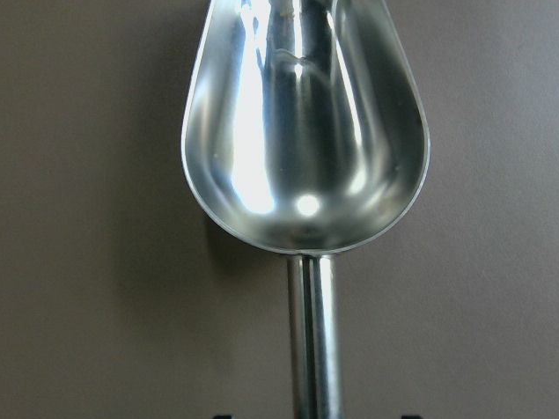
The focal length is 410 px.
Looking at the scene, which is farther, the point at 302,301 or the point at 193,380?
the point at 193,380

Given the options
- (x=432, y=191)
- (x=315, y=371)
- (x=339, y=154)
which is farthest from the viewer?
(x=432, y=191)

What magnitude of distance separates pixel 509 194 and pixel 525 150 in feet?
0.078

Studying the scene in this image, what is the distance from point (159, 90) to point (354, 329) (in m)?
0.152

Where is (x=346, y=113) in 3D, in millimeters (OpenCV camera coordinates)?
(29, -42, 179)

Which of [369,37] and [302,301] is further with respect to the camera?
[369,37]

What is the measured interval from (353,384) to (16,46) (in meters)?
0.237

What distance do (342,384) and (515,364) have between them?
0.273 feet

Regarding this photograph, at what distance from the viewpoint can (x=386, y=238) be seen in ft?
0.651

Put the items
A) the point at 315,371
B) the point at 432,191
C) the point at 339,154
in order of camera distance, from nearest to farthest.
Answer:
the point at 315,371, the point at 339,154, the point at 432,191

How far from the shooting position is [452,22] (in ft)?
0.681

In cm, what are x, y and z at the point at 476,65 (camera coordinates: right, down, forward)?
(10.0, -7.3, 20.6)

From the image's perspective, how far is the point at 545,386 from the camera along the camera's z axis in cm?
19.1

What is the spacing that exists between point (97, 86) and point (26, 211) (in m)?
0.071

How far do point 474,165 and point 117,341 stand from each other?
19.3cm

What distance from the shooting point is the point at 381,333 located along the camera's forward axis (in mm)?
194

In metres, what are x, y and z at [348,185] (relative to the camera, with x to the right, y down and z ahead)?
(0.029, -0.010, 0.172)

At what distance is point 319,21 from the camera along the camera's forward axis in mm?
190

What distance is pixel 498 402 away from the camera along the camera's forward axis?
0.191 m

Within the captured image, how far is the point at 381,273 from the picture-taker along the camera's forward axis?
19.7cm

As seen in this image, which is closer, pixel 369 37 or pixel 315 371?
pixel 315 371

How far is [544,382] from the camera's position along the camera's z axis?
19.2 centimetres

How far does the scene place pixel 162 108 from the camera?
204 millimetres
